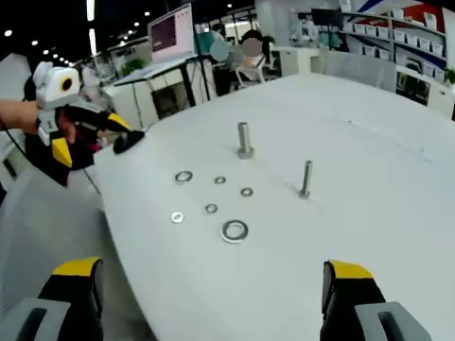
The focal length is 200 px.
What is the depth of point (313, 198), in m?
0.258
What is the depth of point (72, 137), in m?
0.305
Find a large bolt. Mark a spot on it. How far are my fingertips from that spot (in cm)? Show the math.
Where the fingertips would meet: pixel (210, 268), depth ≈ 12.5 cm
Large bolt: pixel (246, 150), depth ≈ 37.7 cm
Forward = object depth - fingertip depth = 37.7 - 12.5 = 25.2 cm
Right of the fingertips ≈ 7.7 cm
Down from the fingertips ≈ -11.2 cm
Distance = √(forward² + right² + down²) = √(25.2² + 7.7² + (-11.2)²) = 28.6 cm
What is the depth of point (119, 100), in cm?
207.2
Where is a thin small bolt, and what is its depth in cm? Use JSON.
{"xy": [305, 193], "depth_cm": 26.7}
